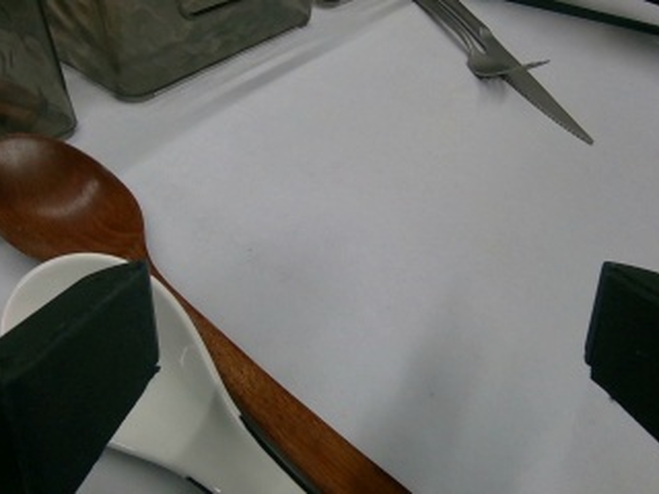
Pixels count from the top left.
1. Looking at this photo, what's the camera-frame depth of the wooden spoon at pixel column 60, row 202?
~152 millimeters.
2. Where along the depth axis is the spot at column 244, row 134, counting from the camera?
~212 millimeters.
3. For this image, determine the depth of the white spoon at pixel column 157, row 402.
~121 millimeters.
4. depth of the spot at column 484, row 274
~180 millimeters.
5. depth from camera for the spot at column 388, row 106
~248 millimeters.
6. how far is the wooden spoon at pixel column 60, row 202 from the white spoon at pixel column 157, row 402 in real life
~79 millimeters.
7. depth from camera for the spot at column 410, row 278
~173 millimeters.
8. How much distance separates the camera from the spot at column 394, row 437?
~133 millimeters.
